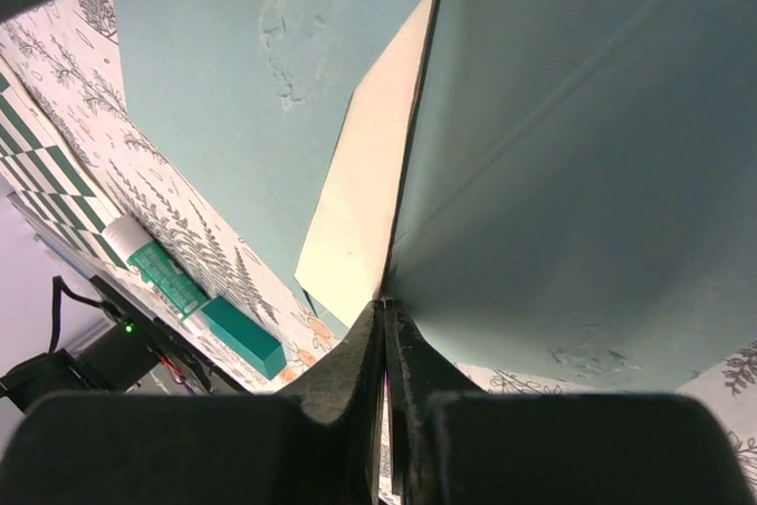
Is the small teal block sitting left or right of the fingertips? Format: JSON
Answer:
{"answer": "left"}
How far must you still advance to be level with the small teal block? Answer in centimetres. Format: JSON
Answer:
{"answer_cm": 5.3}
